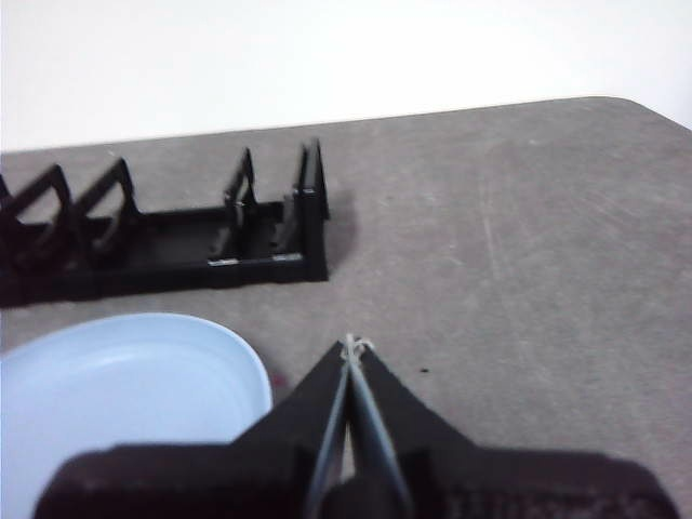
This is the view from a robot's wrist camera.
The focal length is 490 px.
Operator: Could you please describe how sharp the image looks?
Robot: Somewhat soft and blurry
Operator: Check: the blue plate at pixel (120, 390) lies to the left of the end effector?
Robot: Yes
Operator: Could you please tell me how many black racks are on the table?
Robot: There is one black rack on the table.
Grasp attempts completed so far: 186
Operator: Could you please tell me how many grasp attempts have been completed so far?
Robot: So far, 186 grasp attempts have been completed.
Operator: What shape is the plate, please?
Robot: Round
